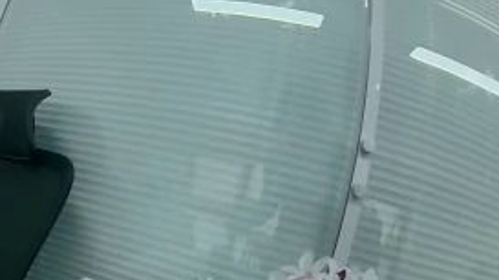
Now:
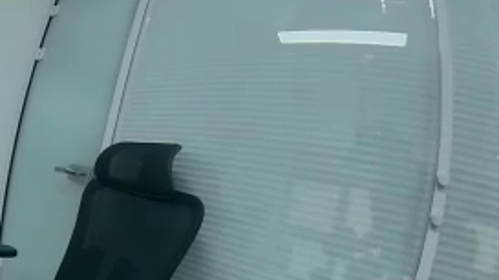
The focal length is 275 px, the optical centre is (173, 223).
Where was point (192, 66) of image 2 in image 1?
[80, 3]
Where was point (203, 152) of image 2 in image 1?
[83, 105]
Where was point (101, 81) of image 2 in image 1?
out of view
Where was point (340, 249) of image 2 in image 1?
[245, 223]
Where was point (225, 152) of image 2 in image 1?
[110, 105]
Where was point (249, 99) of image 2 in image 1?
[143, 42]
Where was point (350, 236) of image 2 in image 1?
[256, 208]
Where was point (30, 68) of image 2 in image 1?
out of view
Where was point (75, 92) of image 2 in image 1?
out of view
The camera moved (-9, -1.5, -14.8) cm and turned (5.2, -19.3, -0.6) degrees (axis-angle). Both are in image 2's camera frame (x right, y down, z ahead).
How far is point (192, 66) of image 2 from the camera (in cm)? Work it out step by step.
Same point in image 1: (80, 3)
Lens distortion: too large to triangulate
Depth by eye ~ 89.9 cm
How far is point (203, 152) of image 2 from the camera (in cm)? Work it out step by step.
Same point in image 1: (83, 105)
Lens distortion: too large to triangulate
Depth by eye ~ 87.1 cm
